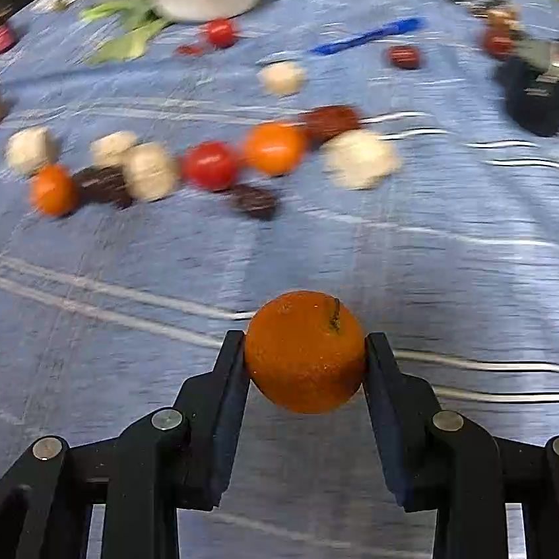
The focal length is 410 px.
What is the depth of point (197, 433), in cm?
7.1
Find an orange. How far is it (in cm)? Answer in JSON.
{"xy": [306, 354], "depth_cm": 10.0}
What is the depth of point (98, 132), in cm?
27.5
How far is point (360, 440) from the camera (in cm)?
15.0
